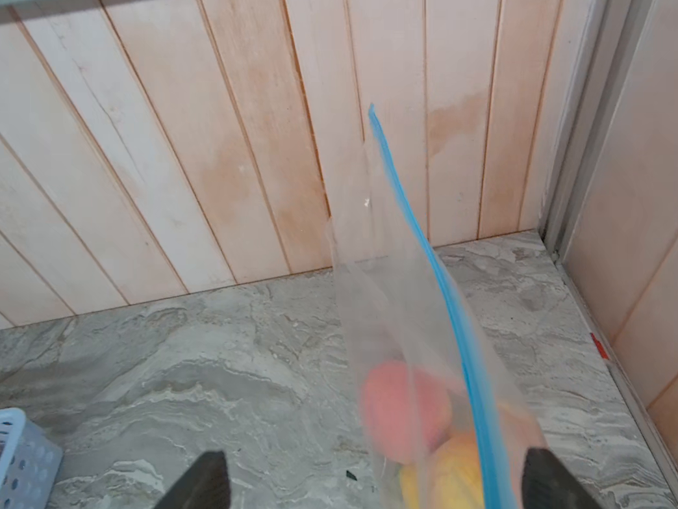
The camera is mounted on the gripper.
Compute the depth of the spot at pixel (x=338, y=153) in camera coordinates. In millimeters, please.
454 millimeters
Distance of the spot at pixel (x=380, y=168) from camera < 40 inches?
Yes
